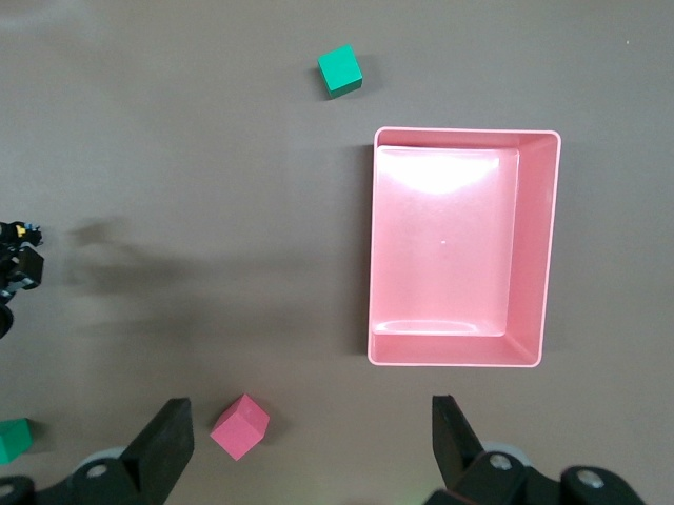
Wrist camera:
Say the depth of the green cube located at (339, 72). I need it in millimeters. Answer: About 567 millimeters from the camera.
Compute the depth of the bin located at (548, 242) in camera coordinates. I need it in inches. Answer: The depth is 21.7 inches.
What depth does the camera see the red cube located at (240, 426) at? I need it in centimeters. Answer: Looks like 62.3 centimeters.
